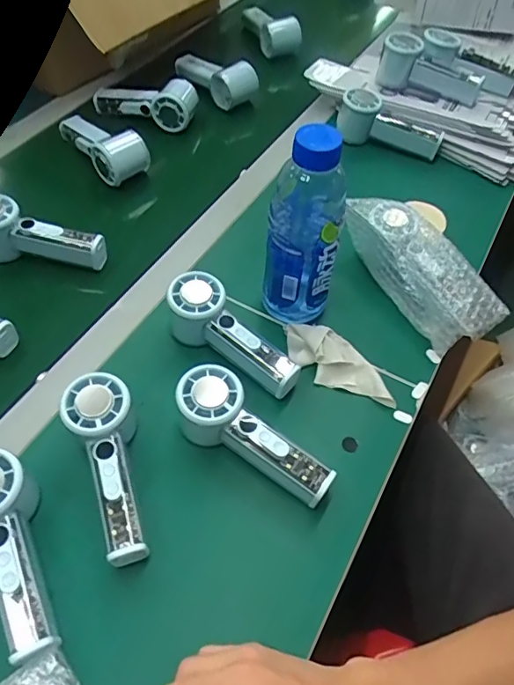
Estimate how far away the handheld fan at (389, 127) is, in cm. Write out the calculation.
Edges: (338, 112), (442, 136)
True size: about 15.7 cm
Size in pixels = sqrt((442 - 338)^2 + (136 - 112)^2) = 107 px
Focal length: about 510 px
Distance from the camera = focal length * true size / size in pixels = 510 * 15.7 / 107 = 74.8 cm
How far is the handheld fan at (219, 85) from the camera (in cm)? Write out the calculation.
Edges: (186, 54), (246, 102)
True size: about 12.3 cm
Size in pixels = sqrt((246 - 186)^2 + (102 - 54)^2) = 77 px
Distance from the camera = focal length * true size / size in pixels = 510 * 12.3 / 77 = 81.5 cm
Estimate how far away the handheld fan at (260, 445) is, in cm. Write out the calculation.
Edges: (182, 376), (316, 507)
True size: about 16.4 cm
Size in pixels = sqrt((316 - 182)^2 + (507 - 376)^2) = 187 px
Distance from the camera = focal length * true size / size in pixels = 510 * 16.4 / 187 = 44.7 cm
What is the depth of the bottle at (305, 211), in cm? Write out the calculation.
Edges: (322, 124), (286, 323)
True size: about 19.4 cm
Size in pixels = sqrt((322 - 286)^2 + (323 - 124)^2) = 202 px
Distance from the camera = focal length * true size / size in pixels = 510 * 19.4 / 202 = 49.0 cm
